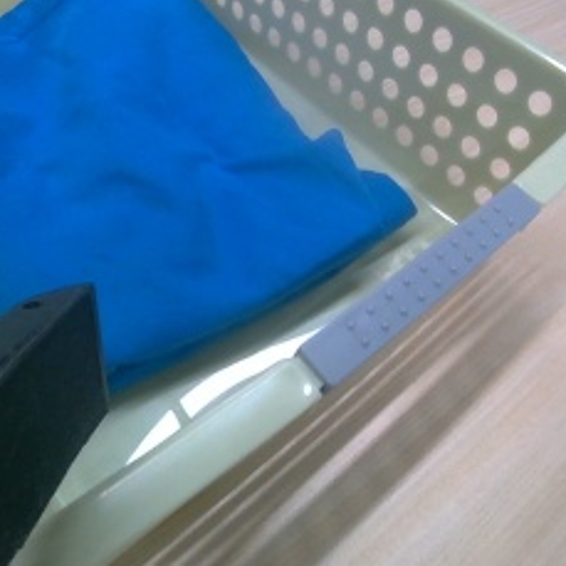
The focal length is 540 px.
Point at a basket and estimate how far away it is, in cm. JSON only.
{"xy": [463, 114], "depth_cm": 21.3}
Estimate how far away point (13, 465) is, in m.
0.067
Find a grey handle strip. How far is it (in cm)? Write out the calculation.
Pixel: (362, 329)
Edges: (406, 265), (436, 301)
Apparent span = sqrt((436 - 406)^2 + (301 - 265)^2) = 47 px
Actual span: about 1.0 cm
Distance = focal length * actual span / apparent span = 540 * 1.0 / 47 = 11.5 cm
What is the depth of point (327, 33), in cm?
24.6
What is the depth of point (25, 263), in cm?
19.0
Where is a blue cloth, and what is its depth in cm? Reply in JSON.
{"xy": [144, 184], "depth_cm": 20.1}
